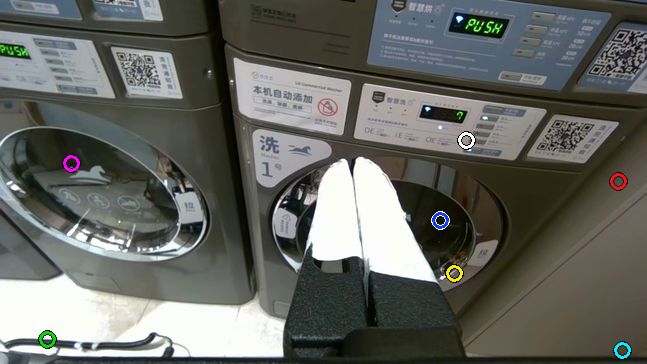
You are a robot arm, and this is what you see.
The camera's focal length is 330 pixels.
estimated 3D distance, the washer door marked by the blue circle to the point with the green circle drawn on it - 51.5 inches
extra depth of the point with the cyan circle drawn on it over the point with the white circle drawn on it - 14.6 inches
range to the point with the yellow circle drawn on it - 32.4 inches
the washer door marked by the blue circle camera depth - 28.3 inches
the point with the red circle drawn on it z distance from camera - 23.8 inches
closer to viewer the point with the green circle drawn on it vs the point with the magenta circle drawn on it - the point with the magenta circle drawn on it
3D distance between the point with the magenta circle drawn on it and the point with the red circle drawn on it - 44.2 inches
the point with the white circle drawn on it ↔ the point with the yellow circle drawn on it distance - 16.8 inches
